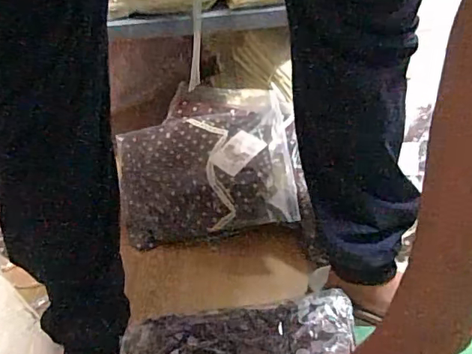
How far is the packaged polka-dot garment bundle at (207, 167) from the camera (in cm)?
93.3
